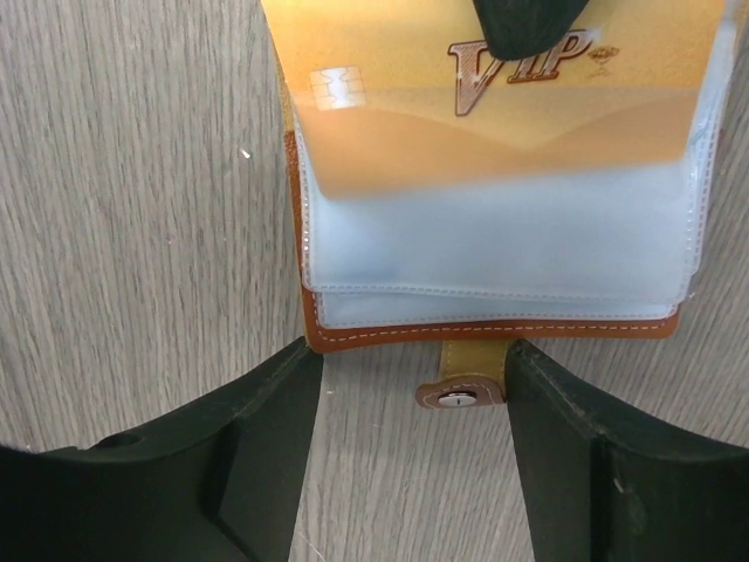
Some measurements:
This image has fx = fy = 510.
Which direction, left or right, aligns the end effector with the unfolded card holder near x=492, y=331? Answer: right
